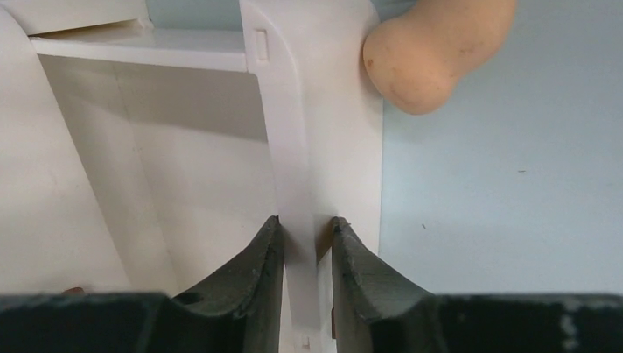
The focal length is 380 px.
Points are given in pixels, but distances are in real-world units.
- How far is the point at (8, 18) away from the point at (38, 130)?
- I get 46 millimetres.
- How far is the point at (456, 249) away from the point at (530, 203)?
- I get 44 millimetres.
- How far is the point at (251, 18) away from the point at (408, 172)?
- I get 113 millimetres.
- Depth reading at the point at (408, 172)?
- Roughly 186 millimetres from the viewpoint.
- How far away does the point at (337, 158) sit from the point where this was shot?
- The camera is 137 millimetres from the point at (337, 158).
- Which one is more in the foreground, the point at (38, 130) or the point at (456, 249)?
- Going with the point at (38, 130).
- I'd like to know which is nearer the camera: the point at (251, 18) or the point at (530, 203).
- The point at (251, 18), by the look of it.
